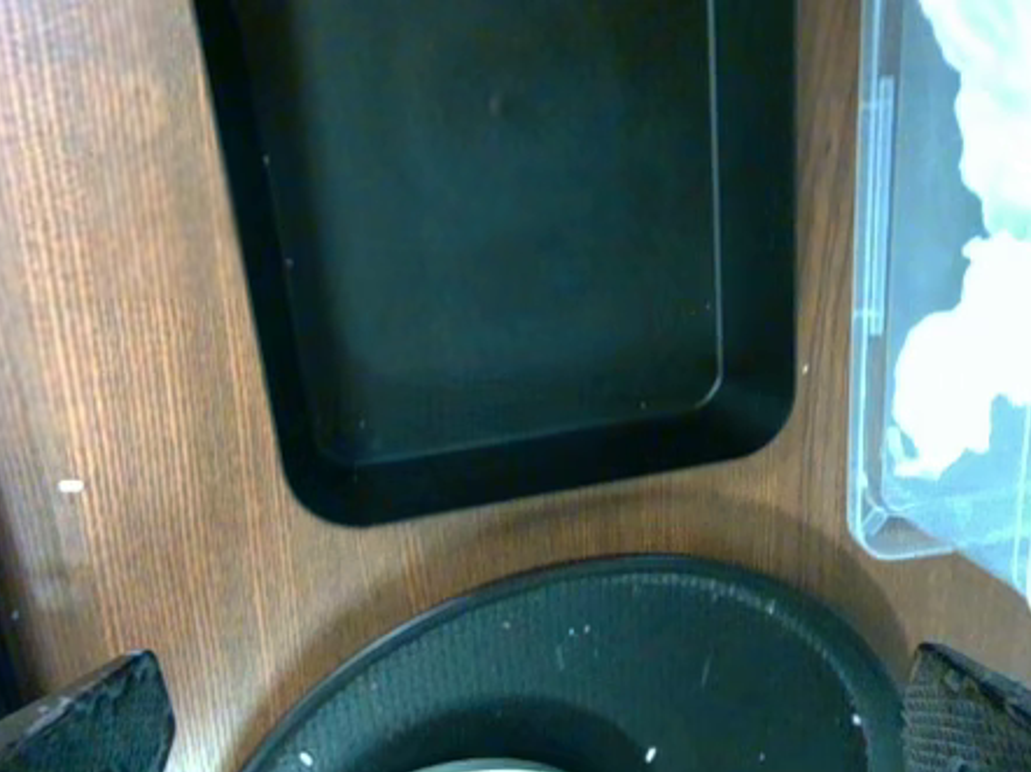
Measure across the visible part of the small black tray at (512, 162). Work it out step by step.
True size ≈ 20.0 cm
Edge pixels: (245, 262), (791, 258)
Size in pixels = sqrt((791 - 245)^2 + (262 - 258)^2) = 546 px
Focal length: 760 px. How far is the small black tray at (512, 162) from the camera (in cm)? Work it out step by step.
Depth = focal length * true size / size in pixels = 760 * 20.0 / 546 = 27.8 cm
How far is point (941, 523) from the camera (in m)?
0.361
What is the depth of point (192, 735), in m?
0.303
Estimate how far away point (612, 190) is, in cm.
29.2
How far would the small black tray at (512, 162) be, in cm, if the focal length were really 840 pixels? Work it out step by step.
Depth = focal length * true size / size in pixels = 840 * 20.0 / 546 = 30.8 cm
